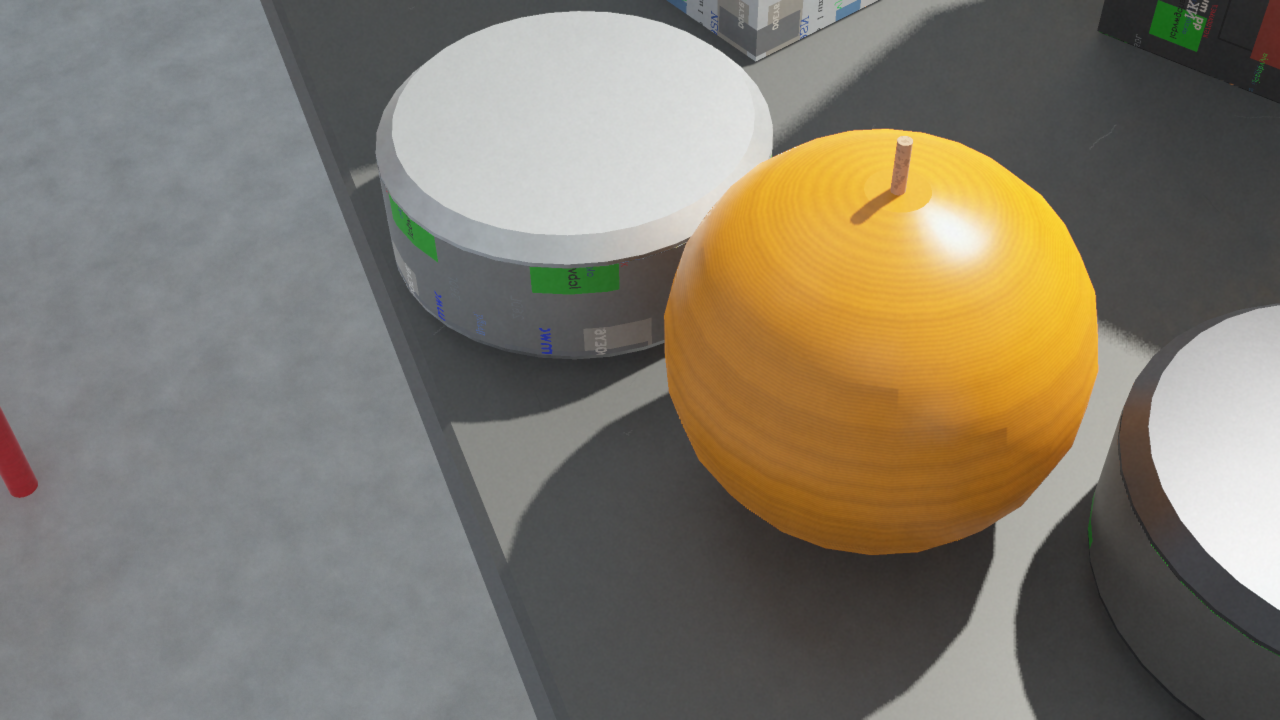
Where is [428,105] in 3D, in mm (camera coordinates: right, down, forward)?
(-45, -55, 317)

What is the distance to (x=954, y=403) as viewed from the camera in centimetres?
23.0

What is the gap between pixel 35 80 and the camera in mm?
1933

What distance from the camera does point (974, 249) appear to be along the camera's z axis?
0.768 feet

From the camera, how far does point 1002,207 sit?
24.2cm

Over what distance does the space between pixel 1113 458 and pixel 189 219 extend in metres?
1.61

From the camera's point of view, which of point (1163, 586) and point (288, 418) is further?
point (288, 418)

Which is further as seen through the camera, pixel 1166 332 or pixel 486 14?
pixel 486 14

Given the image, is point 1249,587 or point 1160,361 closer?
point 1249,587

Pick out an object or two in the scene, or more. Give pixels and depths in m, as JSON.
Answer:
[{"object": "can", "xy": [562, 176], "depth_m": 0.300}]

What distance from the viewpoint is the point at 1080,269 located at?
0.815 ft

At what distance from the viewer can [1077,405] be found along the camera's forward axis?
9.68 inches

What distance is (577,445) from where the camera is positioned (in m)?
0.30

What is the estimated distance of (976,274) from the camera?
9.16 inches

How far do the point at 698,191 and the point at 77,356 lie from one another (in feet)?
4.70

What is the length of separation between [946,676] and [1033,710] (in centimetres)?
1.6

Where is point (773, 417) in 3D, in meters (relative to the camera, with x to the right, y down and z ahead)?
(0.021, 0.009, 0.237)

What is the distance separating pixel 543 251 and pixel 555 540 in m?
0.06
